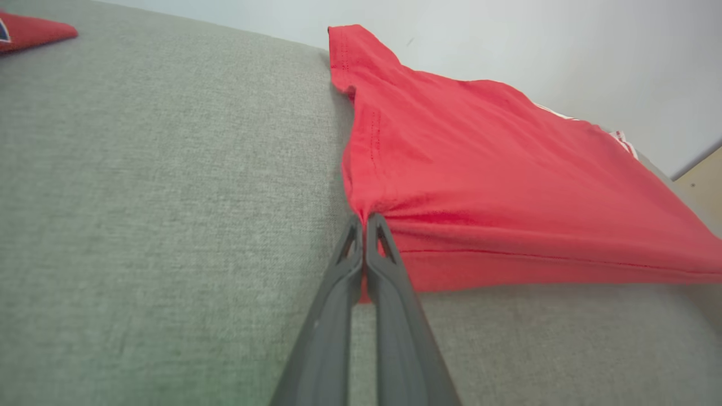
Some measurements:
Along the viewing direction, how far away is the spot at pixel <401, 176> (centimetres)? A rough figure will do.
16 cm from the camera.

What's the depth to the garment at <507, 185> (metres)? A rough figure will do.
The depth is 0.19 m.

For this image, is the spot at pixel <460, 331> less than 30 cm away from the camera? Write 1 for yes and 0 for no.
1

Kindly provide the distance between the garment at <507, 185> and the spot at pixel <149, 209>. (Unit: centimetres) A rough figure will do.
Best guess: 21 cm.

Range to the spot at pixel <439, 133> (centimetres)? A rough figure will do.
22 cm or so.

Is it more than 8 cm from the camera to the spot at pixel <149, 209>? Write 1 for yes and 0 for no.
1

